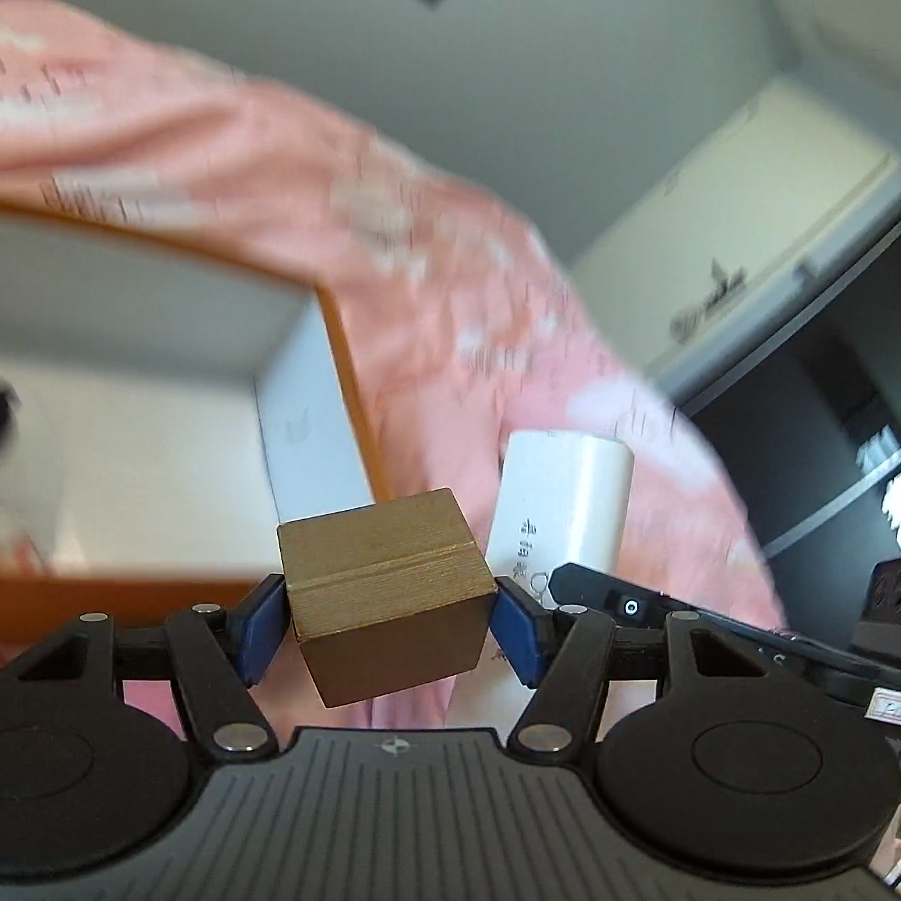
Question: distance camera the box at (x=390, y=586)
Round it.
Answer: It's about 13cm away.

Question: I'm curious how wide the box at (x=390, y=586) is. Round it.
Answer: Something like 5cm.

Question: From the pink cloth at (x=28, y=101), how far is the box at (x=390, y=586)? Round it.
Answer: Best guess: 56cm.

